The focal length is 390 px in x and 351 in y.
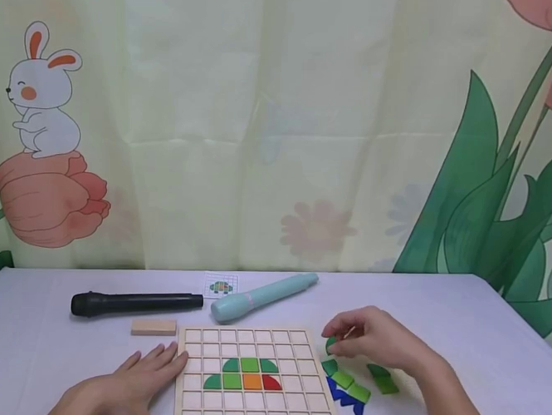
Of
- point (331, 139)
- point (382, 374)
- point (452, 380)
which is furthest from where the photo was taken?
point (331, 139)

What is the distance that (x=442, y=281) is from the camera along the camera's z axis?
0.866m

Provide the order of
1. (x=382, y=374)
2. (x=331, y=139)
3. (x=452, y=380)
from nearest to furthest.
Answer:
(x=452, y=380) < (x=382, y=374) < (x=331, y=139)

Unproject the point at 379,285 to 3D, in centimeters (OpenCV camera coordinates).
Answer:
(19.4, 16.8, 83.0)

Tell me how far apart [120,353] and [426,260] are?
2.076ft

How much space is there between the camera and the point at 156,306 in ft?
2.249

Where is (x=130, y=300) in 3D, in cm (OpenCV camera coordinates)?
(-26.1, 18.6, 66.9)

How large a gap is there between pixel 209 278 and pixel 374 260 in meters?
0.346

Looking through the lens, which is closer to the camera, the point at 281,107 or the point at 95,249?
the point at 281,107

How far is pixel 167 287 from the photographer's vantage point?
728 mm

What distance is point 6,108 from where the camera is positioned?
55.6 centimetres

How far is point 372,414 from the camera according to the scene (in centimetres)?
58.4

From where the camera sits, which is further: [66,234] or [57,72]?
[66,234]

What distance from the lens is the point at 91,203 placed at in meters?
0.713

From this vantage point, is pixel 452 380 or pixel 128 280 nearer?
pixel 452 380

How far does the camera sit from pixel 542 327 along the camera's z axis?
31.19 inches

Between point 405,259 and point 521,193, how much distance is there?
268 mm

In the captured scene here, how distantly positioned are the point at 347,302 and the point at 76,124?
0.610 meters

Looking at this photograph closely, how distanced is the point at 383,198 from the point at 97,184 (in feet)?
1.811

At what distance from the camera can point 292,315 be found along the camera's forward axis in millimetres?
727

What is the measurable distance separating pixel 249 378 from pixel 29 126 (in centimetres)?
57.4

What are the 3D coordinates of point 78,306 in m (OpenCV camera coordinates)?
(-0.349, 0.197, 0.641)

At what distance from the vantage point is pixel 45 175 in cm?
64.4
